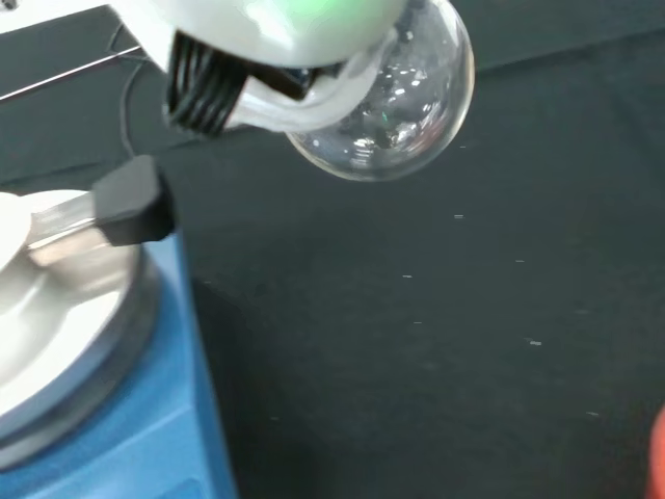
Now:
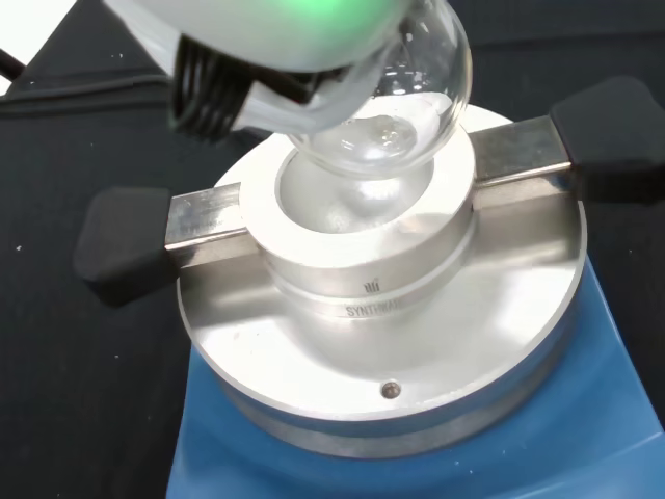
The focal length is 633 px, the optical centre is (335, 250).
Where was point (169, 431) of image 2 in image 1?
out of view
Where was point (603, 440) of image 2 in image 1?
[149, 421]
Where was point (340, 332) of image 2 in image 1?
out of view
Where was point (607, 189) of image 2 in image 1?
[122, 235]
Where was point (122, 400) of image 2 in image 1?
out of view
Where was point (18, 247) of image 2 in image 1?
out of view
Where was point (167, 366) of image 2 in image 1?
out of view
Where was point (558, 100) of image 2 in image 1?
[234, 175]
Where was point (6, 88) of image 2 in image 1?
out of view
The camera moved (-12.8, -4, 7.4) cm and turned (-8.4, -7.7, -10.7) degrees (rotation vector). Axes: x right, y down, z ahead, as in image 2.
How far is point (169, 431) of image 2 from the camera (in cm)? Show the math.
Same point in image 1: out of view, so can't triangulate
Estimated depth: about 29.7 cm
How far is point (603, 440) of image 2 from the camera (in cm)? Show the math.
Same point in image 1: (149, 421)
Lens distortion: small
With the camera's turn undone = (149, 421) rotated by (8.4, 7.7, 10.7) degrees = (223, 294)
Shift in x = 223 - 603 = -380 px
Pixels from centre = 223 - 335 = -112 px
Depth = (focal length * move right - pixels from centre * move ahead) / shift = (633 * (-12.8) - (-112) * 7.4) / (-380) = (-8102.4 - (-828.8)) / (-380) = -7273.6 / (-380) = 19.1 cm
